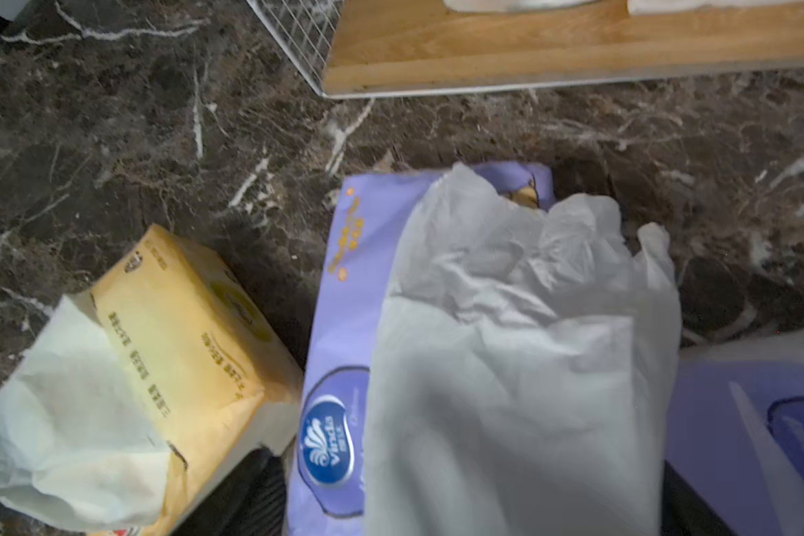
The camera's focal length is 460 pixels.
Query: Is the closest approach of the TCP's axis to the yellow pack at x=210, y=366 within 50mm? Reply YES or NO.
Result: NO
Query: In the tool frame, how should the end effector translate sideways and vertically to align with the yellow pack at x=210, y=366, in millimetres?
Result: 104 left, then 62 down
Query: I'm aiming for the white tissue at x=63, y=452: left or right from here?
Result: left
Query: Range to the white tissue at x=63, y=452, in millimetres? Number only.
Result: 198
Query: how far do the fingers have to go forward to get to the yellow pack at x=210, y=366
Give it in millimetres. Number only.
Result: 87
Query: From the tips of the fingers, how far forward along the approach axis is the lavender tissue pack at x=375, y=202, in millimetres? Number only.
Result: 114
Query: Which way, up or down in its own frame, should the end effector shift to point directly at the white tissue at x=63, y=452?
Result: down
